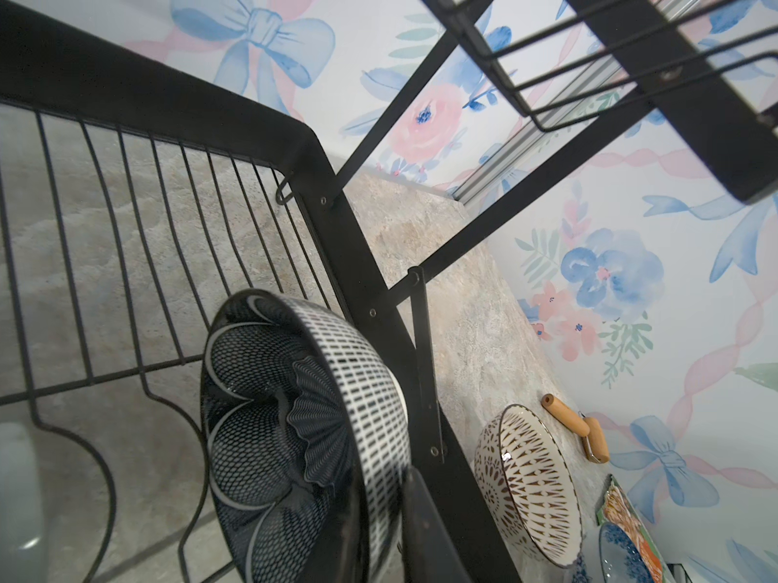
(1) which one closer to gripper, the blue bowl at x=624, y=552 or the lattice bowl at x=525, y=485?
Solution: the lattice bowl
